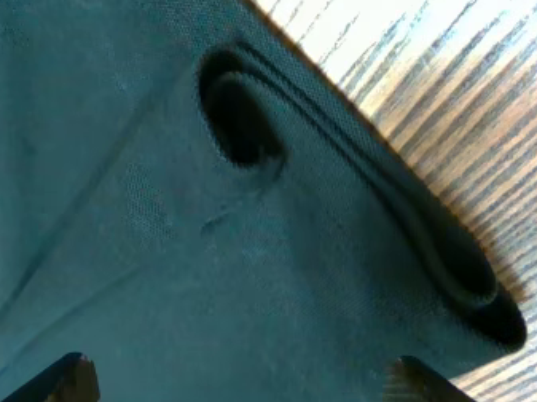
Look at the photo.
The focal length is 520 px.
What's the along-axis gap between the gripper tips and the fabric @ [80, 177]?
0.096 metres.
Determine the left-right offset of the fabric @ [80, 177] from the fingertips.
I'd say 0.056 metres left.
